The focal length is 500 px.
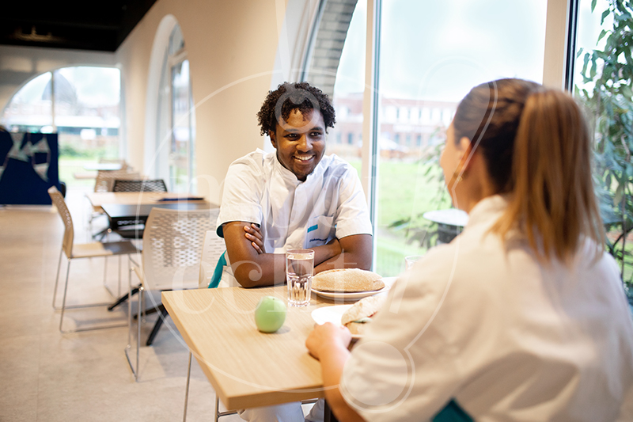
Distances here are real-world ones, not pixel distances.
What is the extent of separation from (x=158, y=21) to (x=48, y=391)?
17.8 feet

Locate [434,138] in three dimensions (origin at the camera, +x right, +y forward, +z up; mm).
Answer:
(385, 1642, 238)

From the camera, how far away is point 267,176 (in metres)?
1.91

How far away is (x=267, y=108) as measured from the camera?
6.39 ft

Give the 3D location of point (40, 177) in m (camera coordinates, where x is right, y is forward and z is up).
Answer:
(-4.66, 8.48, 0.56)

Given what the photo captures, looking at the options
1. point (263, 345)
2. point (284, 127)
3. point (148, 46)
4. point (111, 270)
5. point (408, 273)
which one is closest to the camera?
point (408, 273)

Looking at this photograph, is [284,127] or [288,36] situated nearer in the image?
[284,127]

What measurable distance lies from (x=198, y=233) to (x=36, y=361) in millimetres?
1084

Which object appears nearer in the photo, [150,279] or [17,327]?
[150,279]

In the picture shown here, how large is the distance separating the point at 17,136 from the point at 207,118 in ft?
17.5

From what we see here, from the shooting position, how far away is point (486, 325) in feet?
2.35

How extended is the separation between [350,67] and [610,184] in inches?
74.6

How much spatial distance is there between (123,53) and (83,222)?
4.48 meters

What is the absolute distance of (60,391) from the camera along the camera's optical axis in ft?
7.68

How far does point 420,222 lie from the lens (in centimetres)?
247

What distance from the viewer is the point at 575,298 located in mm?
751

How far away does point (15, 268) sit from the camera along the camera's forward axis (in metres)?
4.57

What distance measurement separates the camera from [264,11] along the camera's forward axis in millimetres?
3480

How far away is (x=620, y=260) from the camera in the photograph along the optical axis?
156cm

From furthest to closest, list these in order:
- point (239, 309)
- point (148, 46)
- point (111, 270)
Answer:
point (148, 46), point (111, 270), point (239, 309)

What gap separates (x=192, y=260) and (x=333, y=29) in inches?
69.8

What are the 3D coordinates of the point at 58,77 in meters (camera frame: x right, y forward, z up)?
(-5.72, 11.09, 2.94)

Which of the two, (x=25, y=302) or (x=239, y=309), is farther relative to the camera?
(x=25, y=302)
